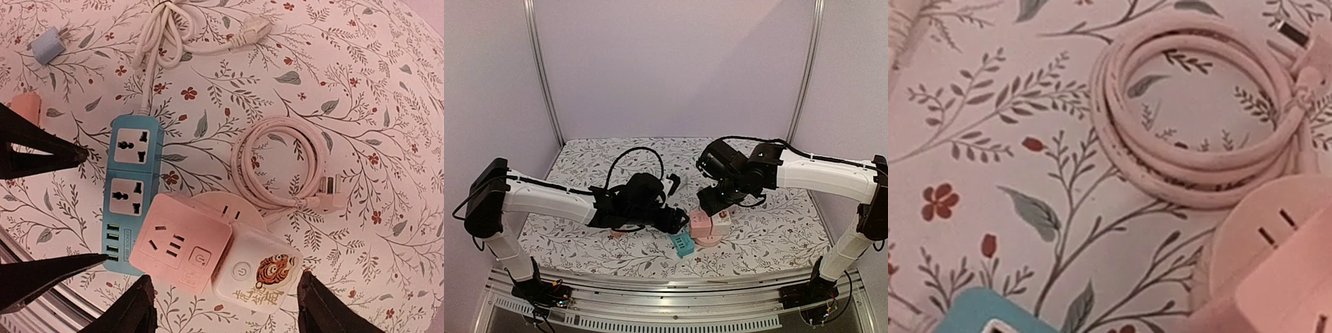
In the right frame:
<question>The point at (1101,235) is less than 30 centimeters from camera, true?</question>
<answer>yes</answer>
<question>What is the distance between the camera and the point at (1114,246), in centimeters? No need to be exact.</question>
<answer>22 centimeters</answer>
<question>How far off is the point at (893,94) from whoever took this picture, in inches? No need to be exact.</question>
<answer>9 inches</answer>
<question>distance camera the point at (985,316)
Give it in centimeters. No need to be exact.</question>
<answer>17 centimeters</answer>
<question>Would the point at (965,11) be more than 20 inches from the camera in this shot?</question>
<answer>no</answer>
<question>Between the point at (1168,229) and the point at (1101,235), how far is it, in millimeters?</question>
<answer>29 millimeters</answer>
